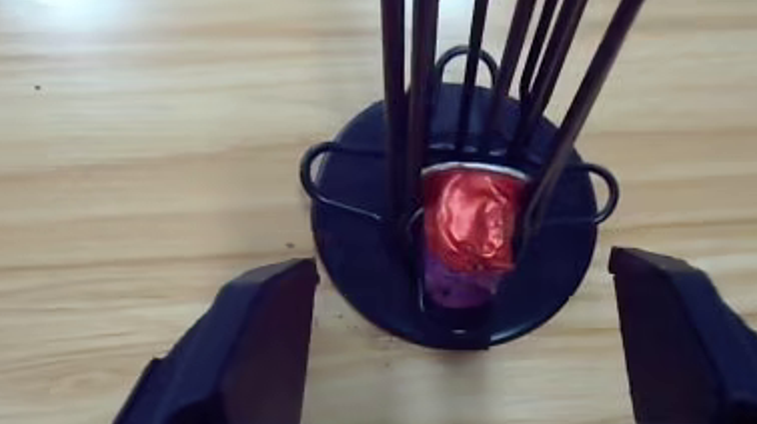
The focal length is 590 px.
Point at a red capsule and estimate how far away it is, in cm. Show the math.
Position in the image: (471, 231)
Edge pixels: (423, 237), (515, 237)
Apparent size = 515 − 423 = 92 px
Real size ≈ 2.5 cm
Depth = focal length × real size ÷ apparent size = 590 × 2.5 ÷ 92 = 16.0 cm
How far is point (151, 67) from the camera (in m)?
0.244
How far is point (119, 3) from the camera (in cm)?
25.1
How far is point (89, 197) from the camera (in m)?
0.225
